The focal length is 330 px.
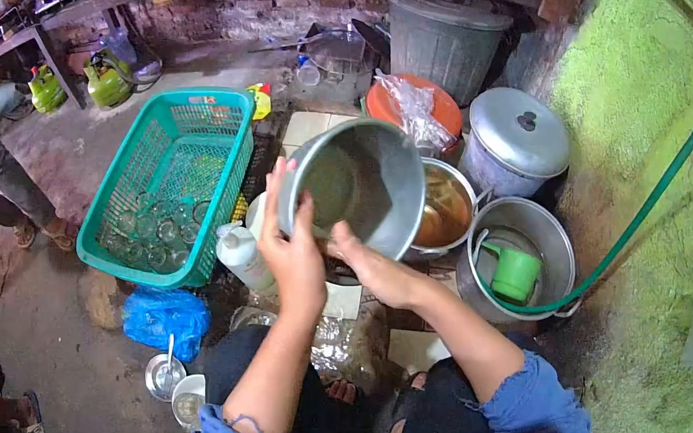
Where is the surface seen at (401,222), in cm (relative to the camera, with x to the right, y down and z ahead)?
(7.6, 0.8, 45.2)

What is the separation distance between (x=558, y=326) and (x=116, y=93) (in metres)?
1.966

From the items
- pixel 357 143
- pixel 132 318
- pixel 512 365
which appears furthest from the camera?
pixel 132 318

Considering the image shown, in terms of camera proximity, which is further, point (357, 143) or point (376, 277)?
point (357, 143)

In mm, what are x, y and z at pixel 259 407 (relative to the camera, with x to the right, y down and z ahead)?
(-87, 197, 287)

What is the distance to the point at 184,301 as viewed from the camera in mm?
777

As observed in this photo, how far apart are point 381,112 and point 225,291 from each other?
27.36 inches

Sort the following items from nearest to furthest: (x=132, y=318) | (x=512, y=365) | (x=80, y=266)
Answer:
(x=512, y=365), (x=132, y=318), (x=80, y=266)

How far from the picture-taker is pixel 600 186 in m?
0.673

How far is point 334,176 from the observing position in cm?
48.0

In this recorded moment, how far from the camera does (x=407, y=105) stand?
95.4 cm

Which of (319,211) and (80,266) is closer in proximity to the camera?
(319,211)

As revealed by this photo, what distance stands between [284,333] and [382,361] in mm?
642

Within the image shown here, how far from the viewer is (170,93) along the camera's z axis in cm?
89.1

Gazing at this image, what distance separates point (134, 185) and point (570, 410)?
1.170 metres

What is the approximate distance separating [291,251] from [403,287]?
120 millimetres

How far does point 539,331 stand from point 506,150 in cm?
58.1

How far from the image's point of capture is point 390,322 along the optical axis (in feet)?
3.016

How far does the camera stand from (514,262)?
0.833 m

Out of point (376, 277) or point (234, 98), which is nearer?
point (376, 277)

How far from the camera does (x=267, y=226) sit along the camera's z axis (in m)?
0.332

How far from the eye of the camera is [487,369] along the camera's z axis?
0.971ft

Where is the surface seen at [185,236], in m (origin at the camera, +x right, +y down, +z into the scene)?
(-0.424, 0.050, 0.786)
